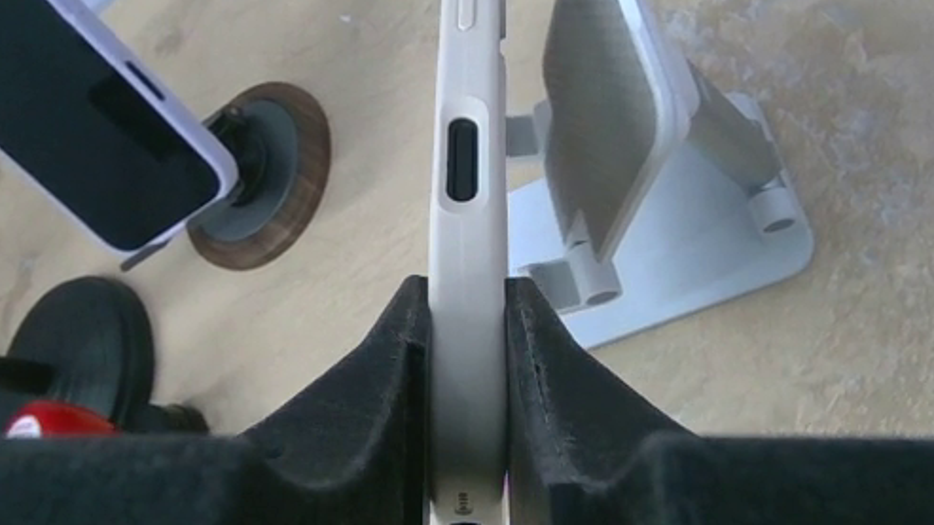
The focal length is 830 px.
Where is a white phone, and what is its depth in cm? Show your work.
Pixel: (467, 175)
Opposite edges: (431, 221), (506, 221)
Span in pixels = 506 − 431 = 75 px
Actual span ≈ 1.2 cm
Distance = focal length × actual span ÷ span in pixels = 830 × 1.2 ÷ 75 = 13.3 cm
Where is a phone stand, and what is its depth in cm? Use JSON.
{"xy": [633, 171], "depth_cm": 17.5}
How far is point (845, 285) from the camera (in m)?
0.247
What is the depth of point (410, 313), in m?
0.121
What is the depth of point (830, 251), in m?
0.251
